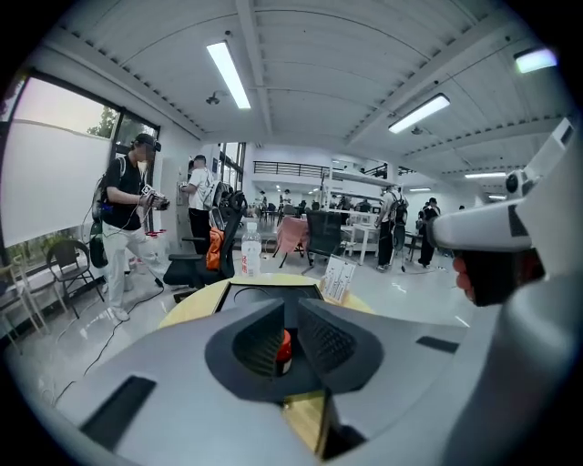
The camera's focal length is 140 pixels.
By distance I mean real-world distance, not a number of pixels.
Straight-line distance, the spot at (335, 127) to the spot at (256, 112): 5.7 feet.
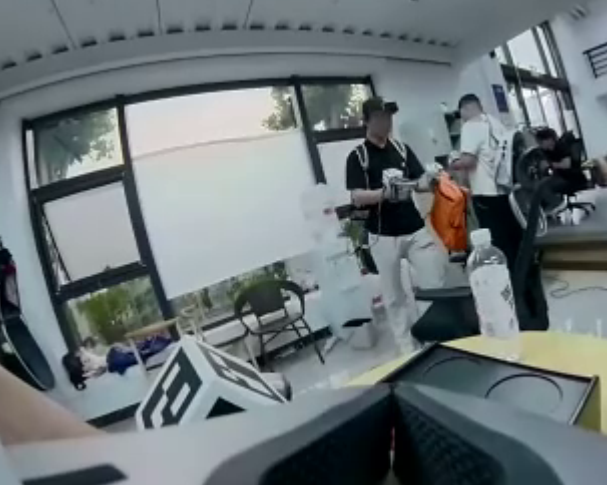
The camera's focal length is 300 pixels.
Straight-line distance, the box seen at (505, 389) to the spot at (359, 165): 5.0 feet.
